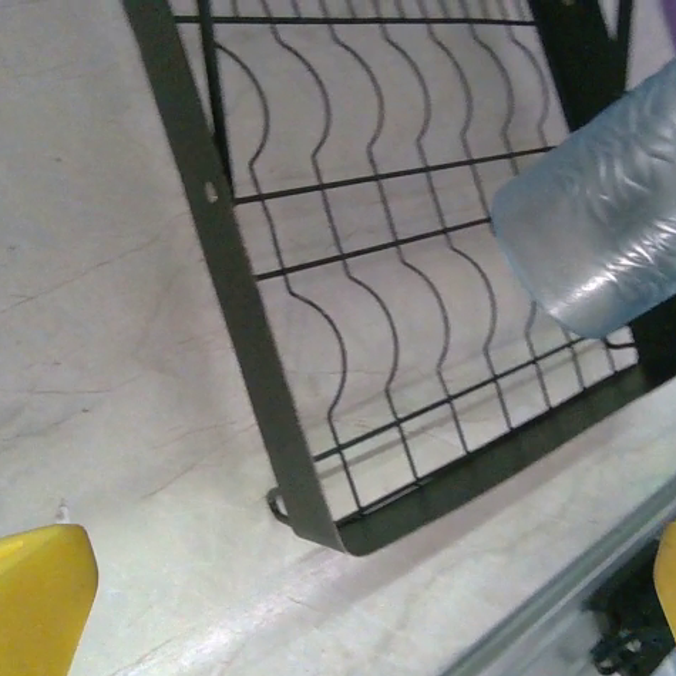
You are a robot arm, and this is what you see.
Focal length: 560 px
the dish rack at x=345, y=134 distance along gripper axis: 27.7 cm
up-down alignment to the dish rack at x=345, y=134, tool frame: up 3.9 cm
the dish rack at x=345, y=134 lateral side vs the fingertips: left
